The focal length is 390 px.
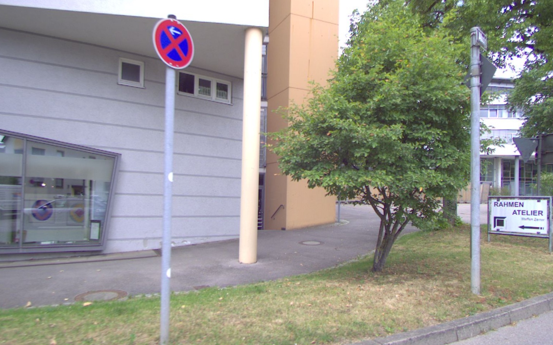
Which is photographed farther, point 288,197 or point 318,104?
point 288,197

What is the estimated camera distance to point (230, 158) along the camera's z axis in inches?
471

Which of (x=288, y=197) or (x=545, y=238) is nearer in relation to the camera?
(x=545, y=238)

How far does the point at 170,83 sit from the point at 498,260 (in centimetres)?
653

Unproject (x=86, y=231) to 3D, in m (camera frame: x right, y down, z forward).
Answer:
(-4.88, 1.46, 9.64)

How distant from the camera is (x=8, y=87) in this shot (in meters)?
8.83

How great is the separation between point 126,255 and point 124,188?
180 centimetres

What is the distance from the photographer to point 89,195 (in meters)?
9.69

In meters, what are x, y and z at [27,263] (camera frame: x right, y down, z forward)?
(-5.52, 1.93, 8.23)

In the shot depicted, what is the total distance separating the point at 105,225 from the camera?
9.40 m

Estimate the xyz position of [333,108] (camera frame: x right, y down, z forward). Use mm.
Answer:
(810, -871, 5576)

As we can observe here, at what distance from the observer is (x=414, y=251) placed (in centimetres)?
833

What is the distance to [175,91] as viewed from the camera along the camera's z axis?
3427 mm

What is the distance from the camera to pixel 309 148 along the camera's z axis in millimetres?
6002

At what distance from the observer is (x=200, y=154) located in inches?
446

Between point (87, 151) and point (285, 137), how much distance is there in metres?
5.63

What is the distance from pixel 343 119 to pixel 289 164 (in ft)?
4.08

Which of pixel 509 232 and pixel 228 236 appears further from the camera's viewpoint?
pixel 228 236

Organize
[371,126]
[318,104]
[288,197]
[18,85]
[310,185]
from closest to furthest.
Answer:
[371,126]
[318,104]
[310,185]
[18,85]
[288,197]

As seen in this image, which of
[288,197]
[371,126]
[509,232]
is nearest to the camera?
[371,126]

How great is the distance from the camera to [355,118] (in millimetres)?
5702

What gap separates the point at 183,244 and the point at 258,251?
257 centimetres

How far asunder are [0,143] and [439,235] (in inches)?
429
